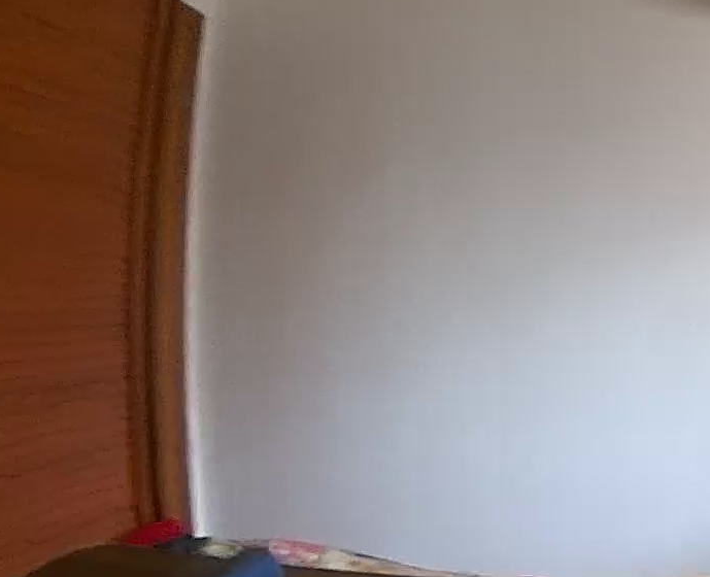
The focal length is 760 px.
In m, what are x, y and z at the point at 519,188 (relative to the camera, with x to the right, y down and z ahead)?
(0.464, -0.292, 2.126)

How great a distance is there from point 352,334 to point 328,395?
202 mm

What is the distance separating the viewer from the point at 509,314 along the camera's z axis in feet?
6.961

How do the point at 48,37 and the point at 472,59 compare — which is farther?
the point at 472,59

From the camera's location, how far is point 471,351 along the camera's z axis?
215.8 cm

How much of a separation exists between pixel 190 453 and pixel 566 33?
1.786 metres

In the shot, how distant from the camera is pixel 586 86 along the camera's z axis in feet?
6.785

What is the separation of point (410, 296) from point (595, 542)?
2.946 feet

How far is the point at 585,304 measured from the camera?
2044 millimetres

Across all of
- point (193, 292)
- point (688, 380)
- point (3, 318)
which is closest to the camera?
point (3, 318)

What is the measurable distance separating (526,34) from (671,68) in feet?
1.450

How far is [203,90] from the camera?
8.300ft

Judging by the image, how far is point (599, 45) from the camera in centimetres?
205.9

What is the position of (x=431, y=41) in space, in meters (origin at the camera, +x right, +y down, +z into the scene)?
(0.206, -0.761, 2.245)

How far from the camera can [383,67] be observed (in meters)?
2.296

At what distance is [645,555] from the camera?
1.937 metres

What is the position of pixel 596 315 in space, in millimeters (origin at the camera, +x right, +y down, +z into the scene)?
(668, 72, 2031)

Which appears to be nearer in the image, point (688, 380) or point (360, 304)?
point (688, 380)

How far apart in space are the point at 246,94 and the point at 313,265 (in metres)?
0.637

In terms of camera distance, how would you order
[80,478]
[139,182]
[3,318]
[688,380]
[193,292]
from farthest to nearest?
[193,292] > [688,380] > [139,182] > [80,478] > [3,318]

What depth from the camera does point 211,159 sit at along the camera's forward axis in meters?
2.496

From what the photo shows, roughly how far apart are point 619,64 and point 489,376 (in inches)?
38.87
